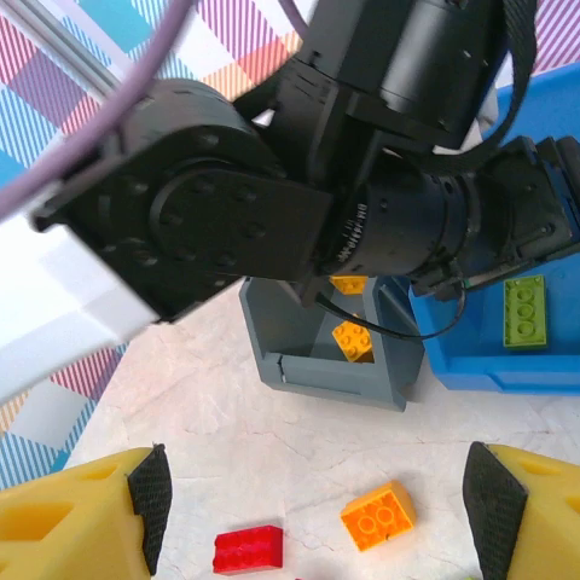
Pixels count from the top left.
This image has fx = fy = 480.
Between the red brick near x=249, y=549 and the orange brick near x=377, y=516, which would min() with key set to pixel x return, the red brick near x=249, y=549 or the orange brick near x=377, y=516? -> The red brick
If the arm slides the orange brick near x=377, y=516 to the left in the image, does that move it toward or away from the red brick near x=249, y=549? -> Toward
